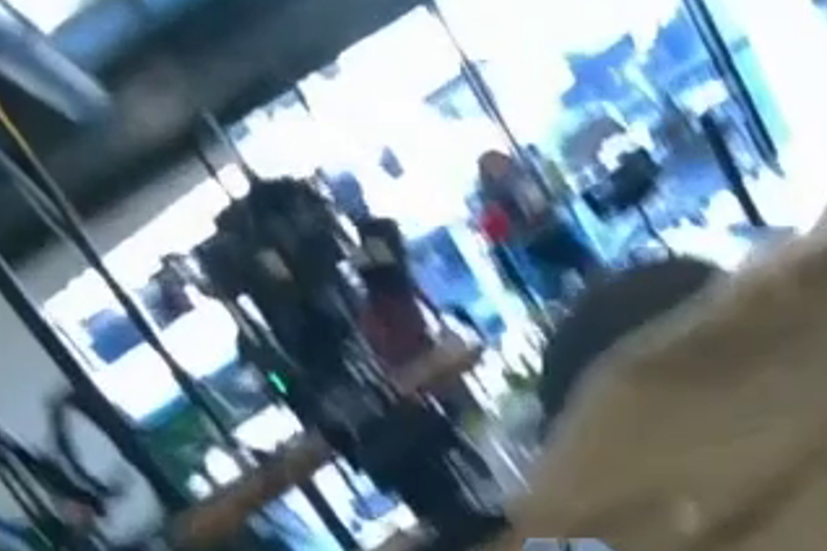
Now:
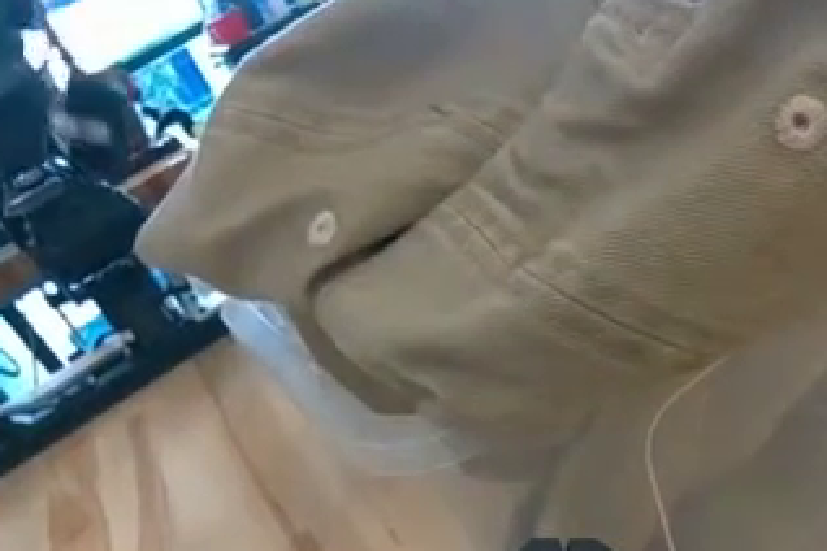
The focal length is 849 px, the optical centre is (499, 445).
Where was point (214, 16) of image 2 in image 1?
[480, 217]
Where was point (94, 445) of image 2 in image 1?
out of view
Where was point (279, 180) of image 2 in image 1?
[642, 471]
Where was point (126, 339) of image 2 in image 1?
[431, 534]
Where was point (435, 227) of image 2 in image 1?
[792, 520]
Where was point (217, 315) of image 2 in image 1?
[503, 509]
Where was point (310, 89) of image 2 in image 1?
[664, 390]
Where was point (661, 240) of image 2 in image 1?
out of view
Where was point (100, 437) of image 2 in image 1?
out of view
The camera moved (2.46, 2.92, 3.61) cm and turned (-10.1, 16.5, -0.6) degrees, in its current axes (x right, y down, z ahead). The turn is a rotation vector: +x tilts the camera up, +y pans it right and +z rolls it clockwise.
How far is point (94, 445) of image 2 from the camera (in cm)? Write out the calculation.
Same point in image 1: out of view, so can't triangulate
Depth by eye ≈ 66.5 cm
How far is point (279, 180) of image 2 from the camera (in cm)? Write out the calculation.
Same point in image 1: (642, 471)
Lens distortion: small
With the camera's turn undone = (642, 471) rotated by (10.1, -16.5, 0.6) degrees = (396, 320)
Parallax in y = 320 - 180 = 140 px
Pixels from centre = 320 - 445 = -125 px
Depth = (focal length × move down - pixels from centre × move ahead) / parallax = (849 × 2.92 - (-125) × 3.61) / 140 = (2479.08 - (-451.25)) / 140 = 2930.33 / 140 = 20.9 cm
